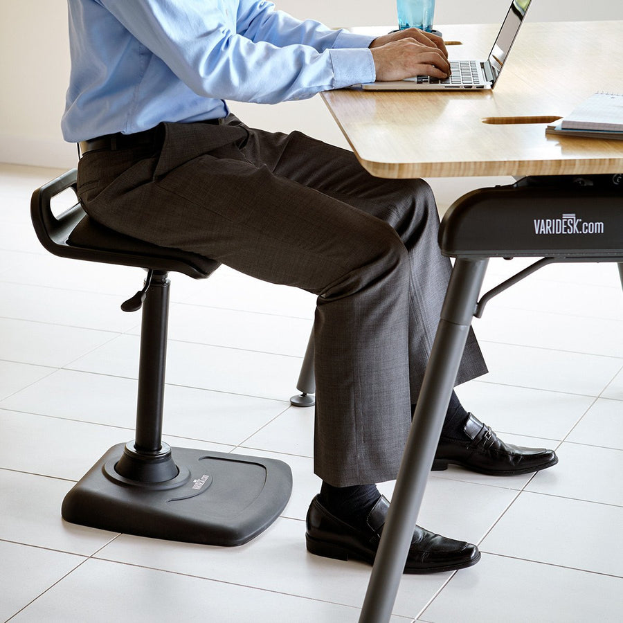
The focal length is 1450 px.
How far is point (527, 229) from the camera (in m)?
2.105
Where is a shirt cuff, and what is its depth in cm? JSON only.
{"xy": [351, 66], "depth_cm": 253.2}
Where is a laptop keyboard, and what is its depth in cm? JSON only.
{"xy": [455, 75], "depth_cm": 262.3}
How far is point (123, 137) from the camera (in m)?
2.537
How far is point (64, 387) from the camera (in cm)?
325.2
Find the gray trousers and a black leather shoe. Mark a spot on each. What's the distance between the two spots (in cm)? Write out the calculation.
Gray trousers: at (308, 251), depth ≈ 239.7 cm
Black leather shoe: at (369, 538), depth ≈ 250.3 cm
Offset across the image ≈ 50.4 cm
Depth offset = 250.3 − 239.7 = 10.6 cm
Distance = √(offset across the image² + depth offset²) = √(50.4² + 10.6²) = 51.5 cm
